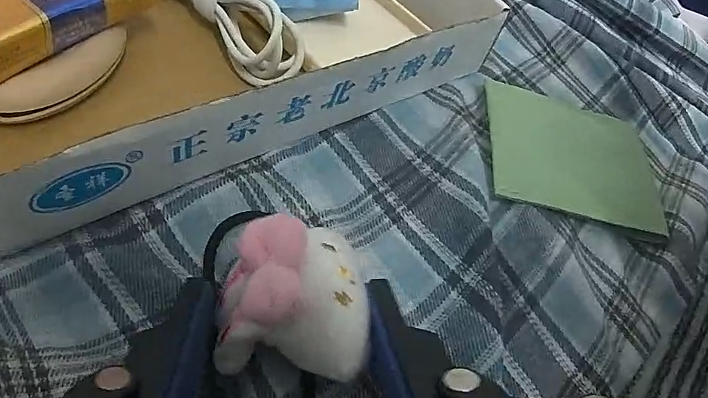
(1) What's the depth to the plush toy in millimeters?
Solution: 101
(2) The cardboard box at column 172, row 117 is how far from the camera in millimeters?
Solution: 123
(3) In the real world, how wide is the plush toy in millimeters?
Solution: 35
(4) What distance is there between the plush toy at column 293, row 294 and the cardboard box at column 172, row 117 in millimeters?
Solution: 57
